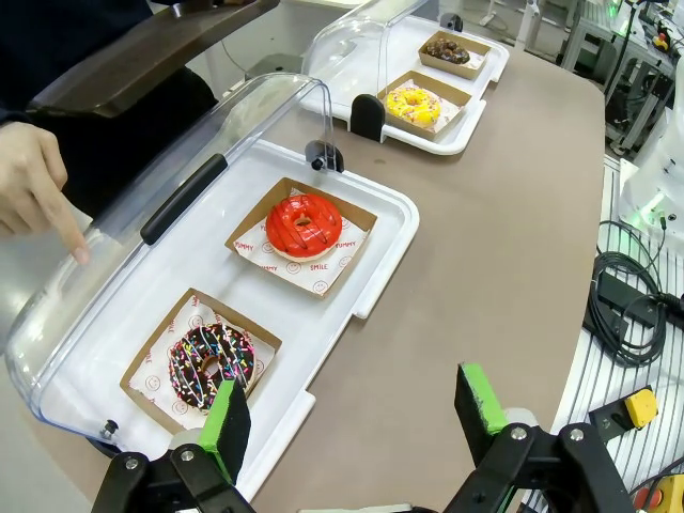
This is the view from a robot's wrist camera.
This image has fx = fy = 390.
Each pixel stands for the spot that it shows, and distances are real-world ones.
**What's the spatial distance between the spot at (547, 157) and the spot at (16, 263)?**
Best guess: 224.8 cm.

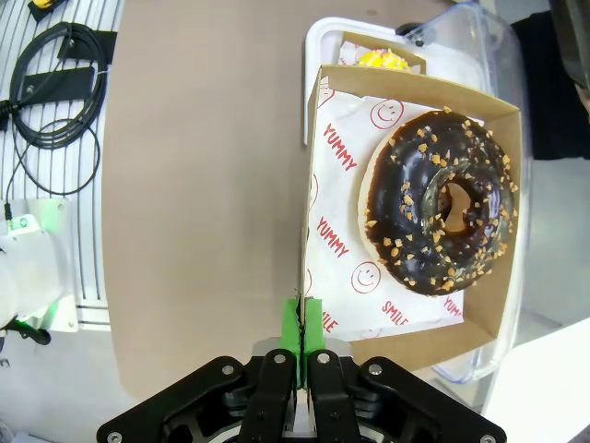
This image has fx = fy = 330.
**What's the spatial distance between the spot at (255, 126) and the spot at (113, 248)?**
Best guess: 23.6 cm.

